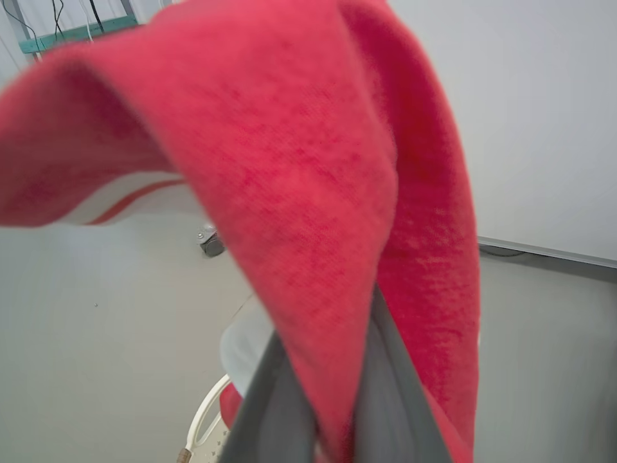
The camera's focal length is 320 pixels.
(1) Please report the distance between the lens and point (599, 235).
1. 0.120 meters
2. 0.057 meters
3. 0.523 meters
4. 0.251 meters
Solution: 3. 0.523 meters
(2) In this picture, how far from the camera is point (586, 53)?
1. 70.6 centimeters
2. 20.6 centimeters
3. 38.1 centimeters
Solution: 3. 38.1 centimeters
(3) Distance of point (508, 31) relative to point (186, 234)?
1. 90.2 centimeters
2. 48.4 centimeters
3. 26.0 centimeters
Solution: 1. 90.2 centimeters
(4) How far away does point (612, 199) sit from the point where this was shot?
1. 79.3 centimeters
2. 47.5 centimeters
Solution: 2. 47.5 centimeters
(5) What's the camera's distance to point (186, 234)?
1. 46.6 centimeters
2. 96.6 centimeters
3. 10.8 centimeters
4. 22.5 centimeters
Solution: 2. 96.6 centimeters
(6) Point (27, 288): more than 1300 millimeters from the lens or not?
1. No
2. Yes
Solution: 1. No
